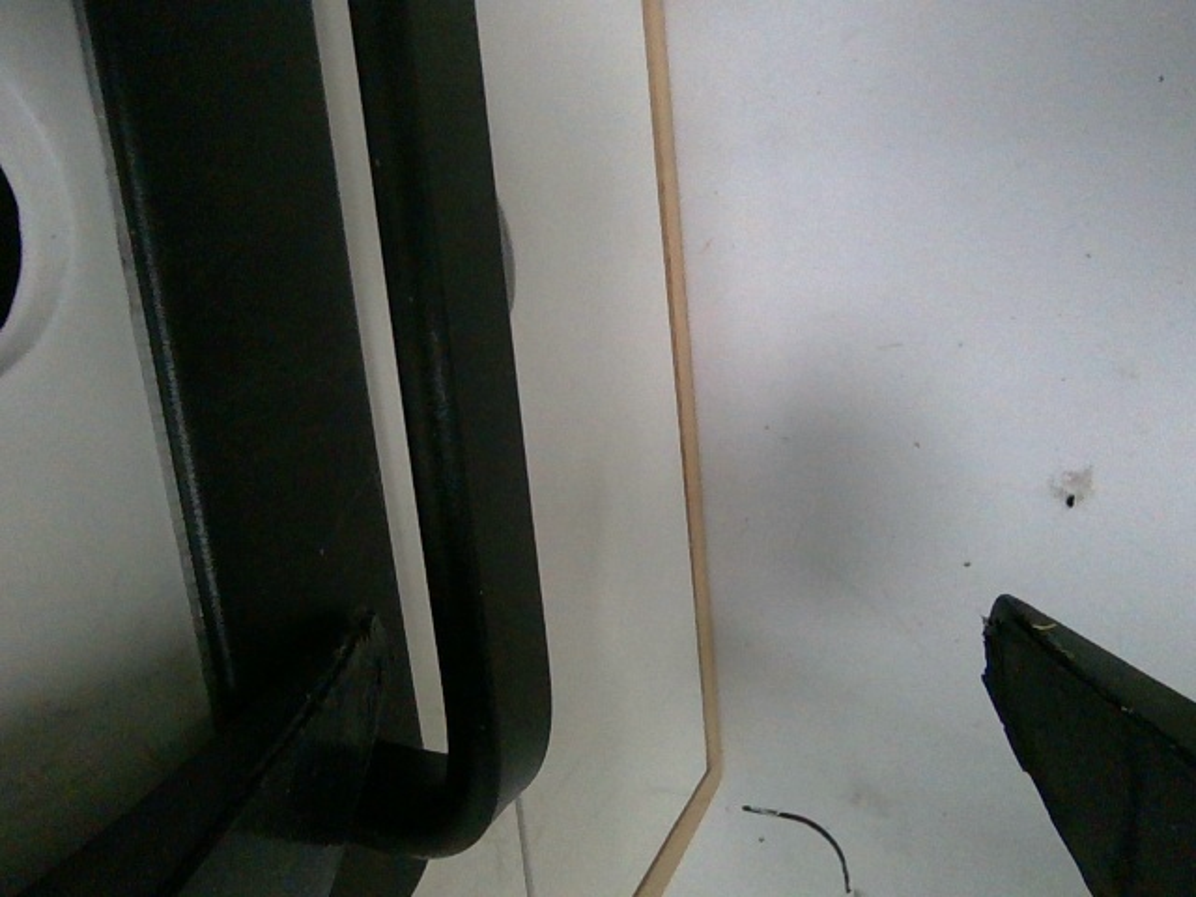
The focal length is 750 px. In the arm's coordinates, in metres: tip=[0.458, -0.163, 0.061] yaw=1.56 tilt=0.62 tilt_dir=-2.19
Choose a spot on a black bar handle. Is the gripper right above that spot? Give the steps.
Black bar handle: at (458, 374)
Where the gripper would land: (862, 461)
Offset right in the picture: about -0.014 m
Offset up in the picture: about 0.033 m
Picture right, in the arm's axes = (cos(yaw), sin(yaw)) = (cos(1.56), sin(1.56)) = (0.011, 1.000)
Picture up, in the arm's axes = (-sin(yaw), cos(yaw)) = (-1.000, 0.011)
Move = offset right * picture right + offset up * picture up = -0.014 * (0.011, 1.000) + 0.033 * (-1.000, 0.011) = (-0.033, -0.014) m
Goal = tip + move = (0.458, -0.163) + (-0.033, -0.014) = (0.425, -0.177) m
Distance to move = sqrt((-0.033)^2 + (-0.014)^2) = 0.036 m
Lined up (within 0.02 m)? 0.036 >= 0.02, so no
